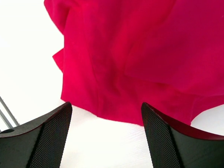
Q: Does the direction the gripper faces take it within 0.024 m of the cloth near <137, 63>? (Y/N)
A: N
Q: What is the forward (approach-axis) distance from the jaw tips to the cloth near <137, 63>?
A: About 0.070 m.
